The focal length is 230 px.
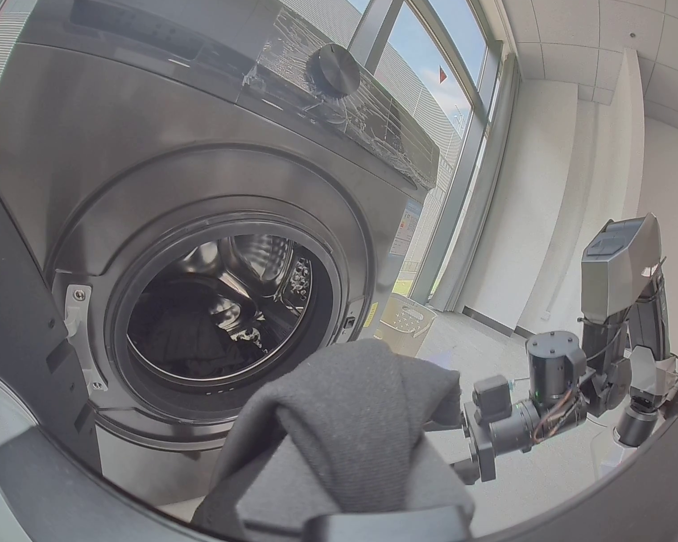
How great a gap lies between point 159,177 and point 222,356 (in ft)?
1.20

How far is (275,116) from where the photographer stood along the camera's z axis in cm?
18.6

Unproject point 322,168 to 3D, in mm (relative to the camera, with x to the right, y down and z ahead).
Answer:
(-20, -116, 248)

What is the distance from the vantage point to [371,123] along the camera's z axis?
0.26 meters

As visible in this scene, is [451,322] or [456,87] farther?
[451,322]

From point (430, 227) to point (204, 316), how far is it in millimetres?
1899

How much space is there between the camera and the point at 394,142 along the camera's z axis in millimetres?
297

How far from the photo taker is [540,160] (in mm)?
1684

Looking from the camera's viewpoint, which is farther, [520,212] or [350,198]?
[520,212]

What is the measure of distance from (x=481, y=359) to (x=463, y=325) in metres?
0.61

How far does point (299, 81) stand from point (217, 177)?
4.77 inches

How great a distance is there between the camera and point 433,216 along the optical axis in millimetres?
1889

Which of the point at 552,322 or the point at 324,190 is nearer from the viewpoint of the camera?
the point at 324,190

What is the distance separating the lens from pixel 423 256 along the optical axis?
2.08 meters

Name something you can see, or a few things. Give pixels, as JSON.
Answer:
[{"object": "garment", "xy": [352, 425]}]

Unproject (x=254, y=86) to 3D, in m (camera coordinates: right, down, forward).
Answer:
(-0.077, -0.158, 0.159)

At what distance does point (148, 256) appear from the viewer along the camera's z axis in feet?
0.57

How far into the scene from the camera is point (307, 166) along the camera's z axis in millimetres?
236
